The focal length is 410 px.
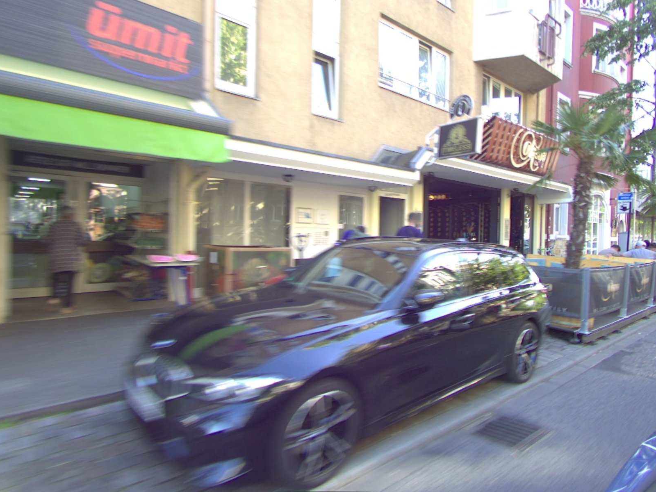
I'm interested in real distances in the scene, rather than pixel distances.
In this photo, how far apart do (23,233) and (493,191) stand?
1327 cm

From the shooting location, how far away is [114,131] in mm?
4028

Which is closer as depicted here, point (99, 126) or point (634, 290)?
point (99, 126)

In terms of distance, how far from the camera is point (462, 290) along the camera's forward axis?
190 inches

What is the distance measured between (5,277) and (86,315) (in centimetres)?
115

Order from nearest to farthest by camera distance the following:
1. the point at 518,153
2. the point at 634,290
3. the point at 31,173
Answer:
1. the point at 31,173
2. the point at 634,290
3. the point at 518,153

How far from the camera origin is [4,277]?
215 inches

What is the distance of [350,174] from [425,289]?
3.99 meters

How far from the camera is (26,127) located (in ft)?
11.8

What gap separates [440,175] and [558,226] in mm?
8307

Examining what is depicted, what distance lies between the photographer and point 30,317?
549 cm

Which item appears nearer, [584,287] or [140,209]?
[584,287]

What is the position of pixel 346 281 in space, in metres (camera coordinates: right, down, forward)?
(0.22, 0.39, 4.71)

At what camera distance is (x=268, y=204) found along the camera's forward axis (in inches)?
384

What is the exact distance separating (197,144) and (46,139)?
140cm

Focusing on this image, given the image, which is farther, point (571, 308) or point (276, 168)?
point (276, 168)

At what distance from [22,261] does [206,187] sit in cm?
348

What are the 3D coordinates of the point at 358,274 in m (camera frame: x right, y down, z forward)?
(0.36, 0.32, 4.78)

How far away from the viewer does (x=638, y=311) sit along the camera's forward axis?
7395 millimetres

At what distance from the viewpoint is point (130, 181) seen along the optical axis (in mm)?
8035

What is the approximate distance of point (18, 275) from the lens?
687 centimetres

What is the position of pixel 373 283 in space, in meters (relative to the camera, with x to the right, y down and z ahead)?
(0.52, 0.42, 4.67)

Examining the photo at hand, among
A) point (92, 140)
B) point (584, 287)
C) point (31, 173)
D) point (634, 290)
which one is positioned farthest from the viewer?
point (634, 290)
